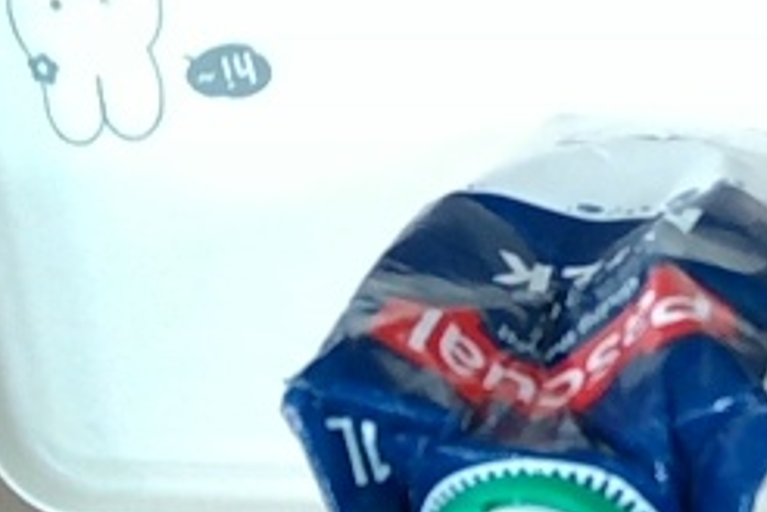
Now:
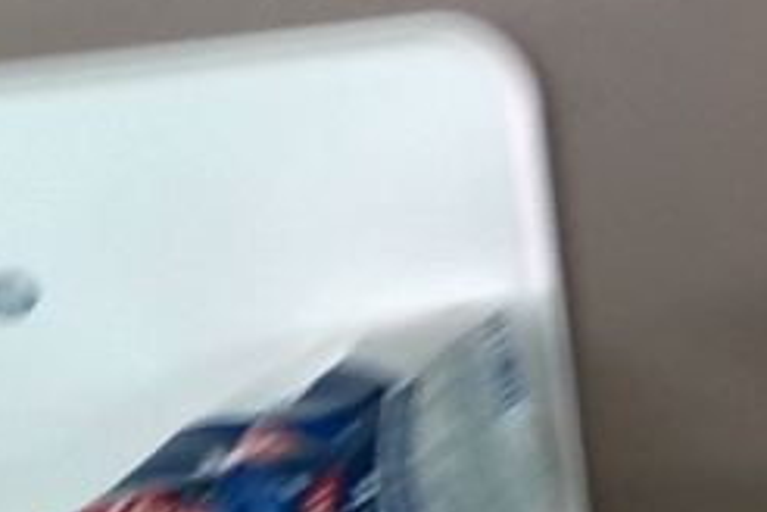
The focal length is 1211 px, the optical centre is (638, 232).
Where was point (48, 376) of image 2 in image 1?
[279, 170]
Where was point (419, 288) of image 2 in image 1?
[743, 82]
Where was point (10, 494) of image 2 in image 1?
[232, 308]
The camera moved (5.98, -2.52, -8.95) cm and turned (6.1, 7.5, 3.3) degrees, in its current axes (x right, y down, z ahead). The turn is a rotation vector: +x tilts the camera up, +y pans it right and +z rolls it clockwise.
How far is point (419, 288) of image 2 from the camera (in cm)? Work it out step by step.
Same point in image 1: (743, 82)
Lens distortion: small
With the camera's turn undone = (743, 82) rotated by (-6.1, -7.5, -3.3) degrees = (579, 211)
Shift in x = 579 - 419 = 160 px
Pixels from centre = 579 - 638 = -59 px
Depth = (focal length * move right - pixels from centre * move ahead) / shift = (1211 * 5.98 - (-59) * (-8.95)) / 160 = (7241.78 - 528.05) / 160 = 6713.73 / 160 = 42.0 cm
